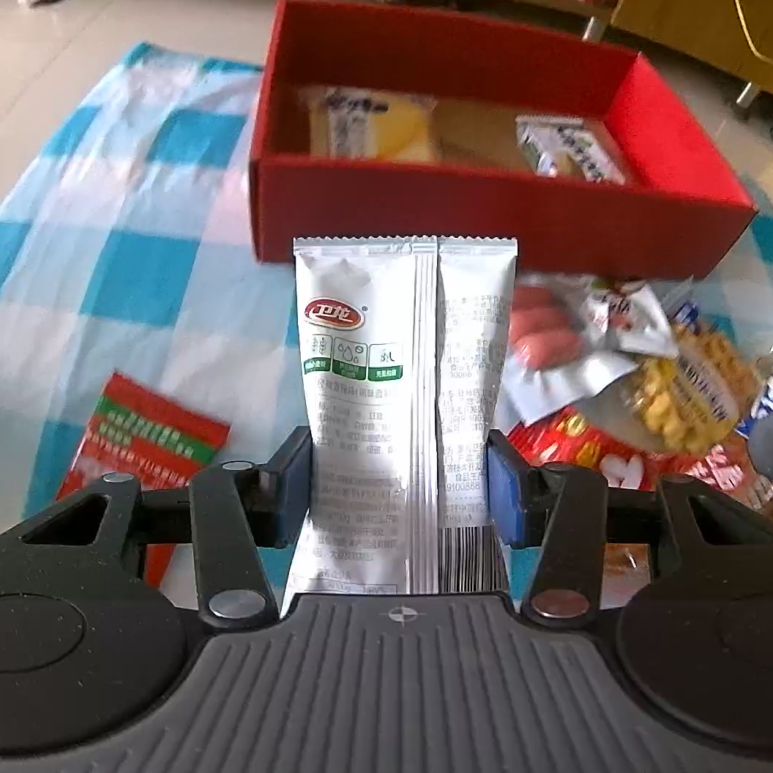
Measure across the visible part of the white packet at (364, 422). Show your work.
True span ~ 3.3 cm
Endpoints: (309, 422), (434, 422)
Span in the image = 434 - 309 = 125 px
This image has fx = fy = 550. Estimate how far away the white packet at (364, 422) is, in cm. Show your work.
Depth = focal length * true span / span in the image = 550 * 3.3 / 125 = 14.5 cm
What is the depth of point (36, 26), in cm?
79.2
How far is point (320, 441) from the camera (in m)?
0.141
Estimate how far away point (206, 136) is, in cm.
32.2
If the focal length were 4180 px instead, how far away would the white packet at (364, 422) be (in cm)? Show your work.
Depth = focal length * true span / span in the image = 4180 * 3.3 / 125 = 110.4 cm
